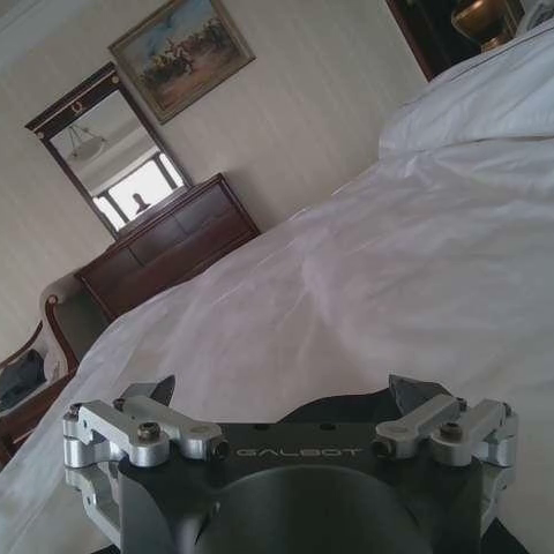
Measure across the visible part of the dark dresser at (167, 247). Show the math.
Physical size ≈ 113.8 cm
Opposite edges: (93, 297), (238, 201)
Size in the image = sqrt((238 - 93)^2 + (297 - 201)^2) = 174 px
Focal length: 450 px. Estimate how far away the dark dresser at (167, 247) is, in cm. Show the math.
Depth = focal length * physical size / size in the image = 450 * 113.8 / 174 = 294.3 cm
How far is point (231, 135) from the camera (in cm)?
322.1
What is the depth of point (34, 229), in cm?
330.8
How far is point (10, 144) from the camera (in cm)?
316.9
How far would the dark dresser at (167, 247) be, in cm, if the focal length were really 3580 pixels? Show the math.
Depth = focal length * physical size / size in the image = 3580 * 113.8 / 174 = 2341.4 cm
